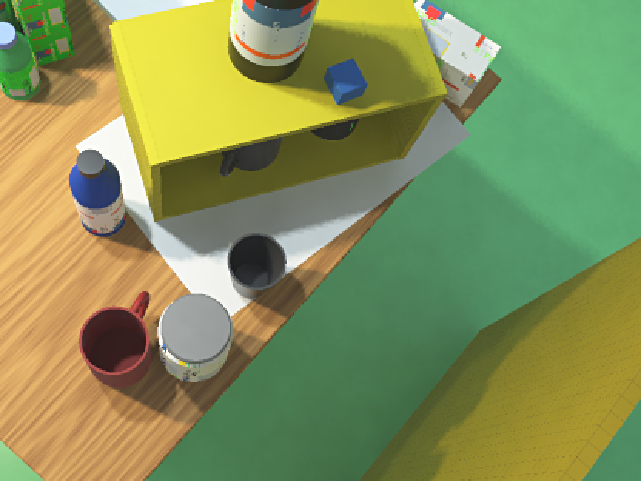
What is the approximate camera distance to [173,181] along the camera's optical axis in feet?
3.824

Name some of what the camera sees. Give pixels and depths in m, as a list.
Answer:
- mug [117, 343]: 1.100 m
- bottle [97, 193]: 1.006 m
- cup [256, 264]: 1.158 m

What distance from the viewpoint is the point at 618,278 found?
1301mm

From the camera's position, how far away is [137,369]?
101.3 centimetres

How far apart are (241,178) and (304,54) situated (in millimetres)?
214

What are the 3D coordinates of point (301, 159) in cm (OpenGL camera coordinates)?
(-2.6, 10.9, -120.3)

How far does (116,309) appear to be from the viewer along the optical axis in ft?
3.299

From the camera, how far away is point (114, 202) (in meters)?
1.045

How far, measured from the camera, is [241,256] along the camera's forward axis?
3.695 ft

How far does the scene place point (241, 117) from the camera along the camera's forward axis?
1001 mm

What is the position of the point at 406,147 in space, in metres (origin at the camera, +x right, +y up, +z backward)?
(0.113, 0.124, -1.195)

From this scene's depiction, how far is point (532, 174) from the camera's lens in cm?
222.0

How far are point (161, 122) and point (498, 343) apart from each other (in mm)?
981
